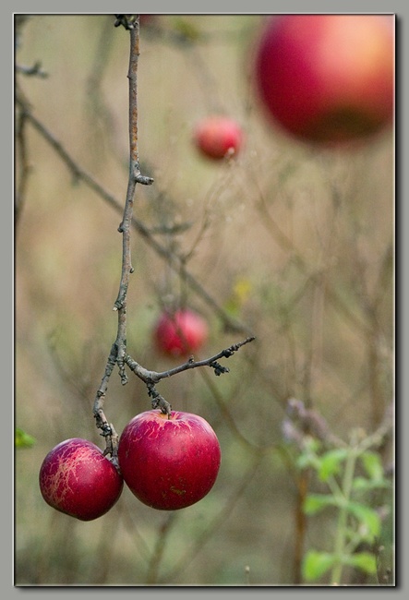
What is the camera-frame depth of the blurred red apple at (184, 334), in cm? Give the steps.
Opposite edges: (153, 334), (207, 334)
Real size across the view ≈ 4.8 cm
Apparent size = 207 - 153 = 54 px
Focal length ≈ 3140 px
Depth = focal length · real size / apparent size = 3140 · 4.8 / 54 = 279.1 cm
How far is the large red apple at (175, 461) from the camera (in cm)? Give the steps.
Opposite edges: (118, 460), (221, 460)
Real size across the view ≈ 6.6 cm
Apparent size = 221 - 118 = 103 px
Depth = focal length · real size / apparent size = 3140 · 6.6 / 103 = 201.2 cm
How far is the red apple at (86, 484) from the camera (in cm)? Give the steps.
Opposite edges: (49, 451), (109, 511)
Real size across the view ≈ 5.4 cm
Apparent size = √((109 - 49)² + (511 - 451)²) = 85 px
Depth = focal length · real size / apparent size = 3140 · 5.4 / 85 = 199.5 cm
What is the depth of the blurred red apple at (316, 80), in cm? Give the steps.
Opposite edges: (255, 78), (394, 78)
Real size across the view ≈ 9.4 cm
Apparent size = 394 - 255 = 139 px
Depth = focal length · real size / apparent size = 3140 · 9.4 / 139 = 212.3 cm
